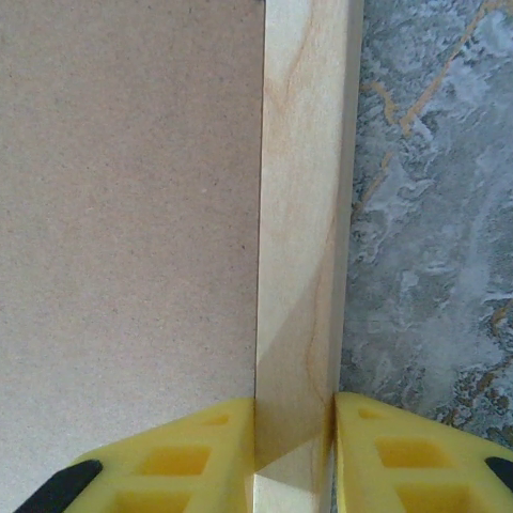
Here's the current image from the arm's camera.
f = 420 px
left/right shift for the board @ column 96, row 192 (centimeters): left: 5.1
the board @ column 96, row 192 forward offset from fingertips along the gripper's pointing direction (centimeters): 3.6
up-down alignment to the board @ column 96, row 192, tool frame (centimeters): up: 4.1
